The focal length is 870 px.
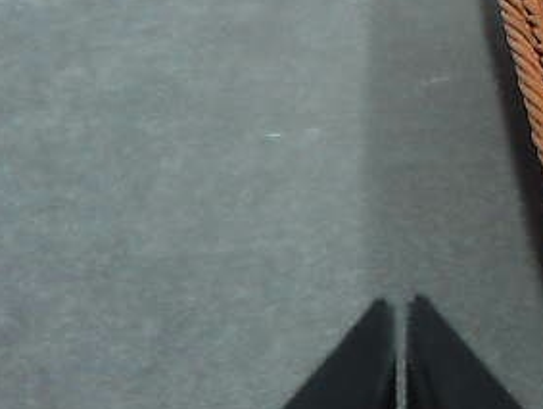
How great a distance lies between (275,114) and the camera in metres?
0.385

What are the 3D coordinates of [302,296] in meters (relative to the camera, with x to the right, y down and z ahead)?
(0.010, 0.030, 0.294)

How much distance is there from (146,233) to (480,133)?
138 mm

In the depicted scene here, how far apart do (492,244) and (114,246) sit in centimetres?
13.5

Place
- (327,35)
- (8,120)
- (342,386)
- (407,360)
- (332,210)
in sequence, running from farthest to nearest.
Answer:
(327,35) > (8,120) > (332,210) > (407,360) > (342,386)

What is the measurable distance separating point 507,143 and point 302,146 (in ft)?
0.278

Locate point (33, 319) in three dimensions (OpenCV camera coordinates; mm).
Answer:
(-76, 37, 305)

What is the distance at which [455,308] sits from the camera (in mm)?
279

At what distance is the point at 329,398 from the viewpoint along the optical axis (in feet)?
0.312

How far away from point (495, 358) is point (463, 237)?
2.18 inches

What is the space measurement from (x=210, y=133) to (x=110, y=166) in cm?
4.2

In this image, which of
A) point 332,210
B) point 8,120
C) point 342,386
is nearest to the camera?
point 342,386

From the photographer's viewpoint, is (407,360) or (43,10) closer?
(407,360)

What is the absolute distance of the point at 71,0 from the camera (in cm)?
50.5

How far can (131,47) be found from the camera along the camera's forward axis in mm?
452

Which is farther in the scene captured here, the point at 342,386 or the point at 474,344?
the point at 474,344

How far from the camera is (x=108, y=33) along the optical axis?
46.7 cm

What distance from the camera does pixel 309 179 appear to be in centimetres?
34.3

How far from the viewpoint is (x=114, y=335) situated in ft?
0.964

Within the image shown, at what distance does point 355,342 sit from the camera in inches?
4.28

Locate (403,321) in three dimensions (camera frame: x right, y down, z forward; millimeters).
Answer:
(42, 37, 279)

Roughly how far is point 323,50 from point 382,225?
0.137 meters
